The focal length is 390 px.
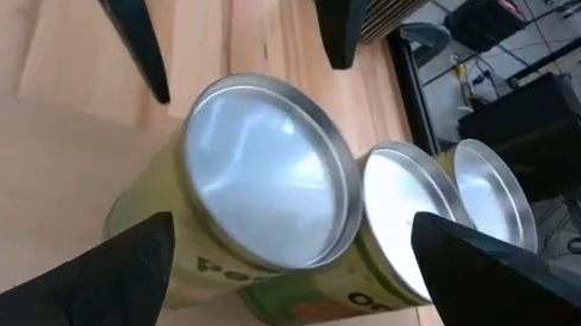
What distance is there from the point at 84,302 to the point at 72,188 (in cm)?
13.5

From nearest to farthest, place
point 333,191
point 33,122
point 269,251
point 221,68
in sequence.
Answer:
point 269,251 < point 333,191 < point 33,122 < point 221,68

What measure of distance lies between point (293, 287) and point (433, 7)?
10.012 feet

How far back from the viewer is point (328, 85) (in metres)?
0.405

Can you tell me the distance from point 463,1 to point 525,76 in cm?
70.0

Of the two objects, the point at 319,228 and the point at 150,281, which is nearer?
the point at 150,281

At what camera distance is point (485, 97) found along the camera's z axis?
100.91 inches

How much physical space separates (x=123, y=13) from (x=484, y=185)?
0.191 metres

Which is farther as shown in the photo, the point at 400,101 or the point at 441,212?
the point at 400,101

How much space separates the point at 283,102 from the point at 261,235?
5.5 cm

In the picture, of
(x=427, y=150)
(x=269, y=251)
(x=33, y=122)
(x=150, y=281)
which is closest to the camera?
(x=150, y=281)

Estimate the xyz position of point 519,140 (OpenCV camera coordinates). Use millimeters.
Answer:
(1160, -114, 2058)

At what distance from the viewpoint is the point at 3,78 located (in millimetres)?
213

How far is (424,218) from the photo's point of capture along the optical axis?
0.105m

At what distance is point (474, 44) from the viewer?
2.908 metres

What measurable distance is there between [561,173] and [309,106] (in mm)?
2249

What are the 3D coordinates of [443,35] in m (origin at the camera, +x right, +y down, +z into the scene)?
(0.205, -0.173, 0.537)

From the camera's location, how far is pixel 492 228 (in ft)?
0.649

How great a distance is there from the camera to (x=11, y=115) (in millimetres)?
171

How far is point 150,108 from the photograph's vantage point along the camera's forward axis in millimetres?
265

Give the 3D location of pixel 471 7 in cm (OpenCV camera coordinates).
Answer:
(119.0, -102.8, 263.9)

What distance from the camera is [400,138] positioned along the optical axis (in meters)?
0.441

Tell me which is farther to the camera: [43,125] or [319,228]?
[43,125]
